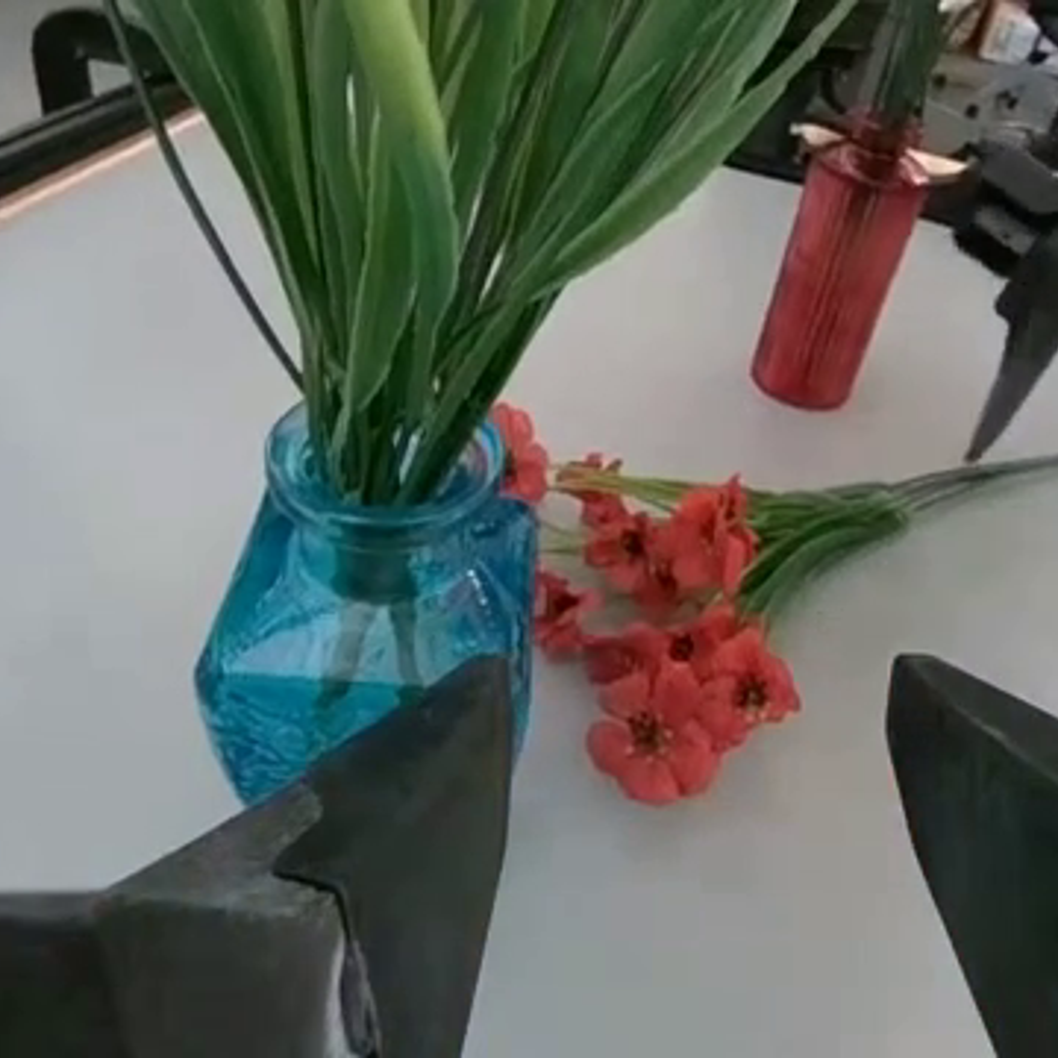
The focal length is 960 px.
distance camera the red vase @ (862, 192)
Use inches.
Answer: 15.8
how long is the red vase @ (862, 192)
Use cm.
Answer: 11.7
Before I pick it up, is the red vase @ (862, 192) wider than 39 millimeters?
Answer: yes
